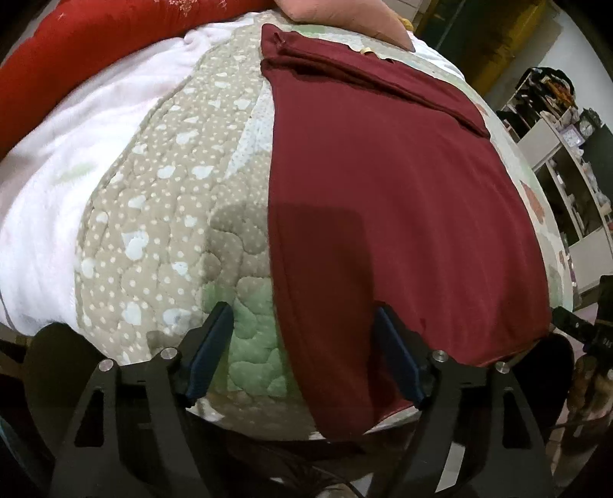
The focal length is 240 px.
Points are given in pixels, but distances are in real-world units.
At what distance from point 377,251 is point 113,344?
15.8 cm

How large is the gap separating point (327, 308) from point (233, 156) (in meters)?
0.115

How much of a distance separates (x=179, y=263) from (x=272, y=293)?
0.052 metres

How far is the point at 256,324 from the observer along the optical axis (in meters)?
0.113

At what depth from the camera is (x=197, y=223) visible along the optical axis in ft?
0.403

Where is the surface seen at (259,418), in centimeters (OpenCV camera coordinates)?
(-2.3, 8.7, 9.9)

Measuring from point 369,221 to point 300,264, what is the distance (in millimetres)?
53

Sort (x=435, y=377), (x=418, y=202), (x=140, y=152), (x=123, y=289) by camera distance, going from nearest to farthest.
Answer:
1. (x=435, y=377)
2. (x=123, y=289)
3. (x=140, y=152)
4. (x=418, y=202)

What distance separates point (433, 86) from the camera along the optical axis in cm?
28.7

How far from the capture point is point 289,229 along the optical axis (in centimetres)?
12.9

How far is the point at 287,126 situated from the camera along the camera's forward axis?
0.531ft

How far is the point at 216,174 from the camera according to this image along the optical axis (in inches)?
5.47

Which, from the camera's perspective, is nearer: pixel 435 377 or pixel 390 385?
pixel 435 377

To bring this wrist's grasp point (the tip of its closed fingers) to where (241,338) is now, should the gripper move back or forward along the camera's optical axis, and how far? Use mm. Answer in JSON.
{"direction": "back", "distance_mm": 21}

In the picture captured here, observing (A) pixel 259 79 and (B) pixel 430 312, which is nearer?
(B) pixel 430 312

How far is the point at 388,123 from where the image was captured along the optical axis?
19.9 cm

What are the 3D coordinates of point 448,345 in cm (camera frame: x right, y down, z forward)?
(9.4, 6.2, 12.3)

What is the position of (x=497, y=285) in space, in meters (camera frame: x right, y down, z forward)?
(0.168, 0.030, 0.152)

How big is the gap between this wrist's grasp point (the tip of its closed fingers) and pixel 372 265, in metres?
0.048

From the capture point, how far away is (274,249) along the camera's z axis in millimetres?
126

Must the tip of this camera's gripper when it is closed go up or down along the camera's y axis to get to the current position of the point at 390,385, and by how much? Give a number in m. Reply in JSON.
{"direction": "down", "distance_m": 0.036}

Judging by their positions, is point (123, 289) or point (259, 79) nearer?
point (123, 289)

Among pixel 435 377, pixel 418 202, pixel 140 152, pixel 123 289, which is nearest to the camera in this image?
pixel 435 377

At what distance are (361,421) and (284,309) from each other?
0.227 feet

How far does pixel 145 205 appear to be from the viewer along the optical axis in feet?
0.377

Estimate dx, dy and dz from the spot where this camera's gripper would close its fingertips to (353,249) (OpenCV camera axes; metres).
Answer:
(0.029, -0.035, 0.002)

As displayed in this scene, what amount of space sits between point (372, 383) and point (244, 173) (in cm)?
14.4
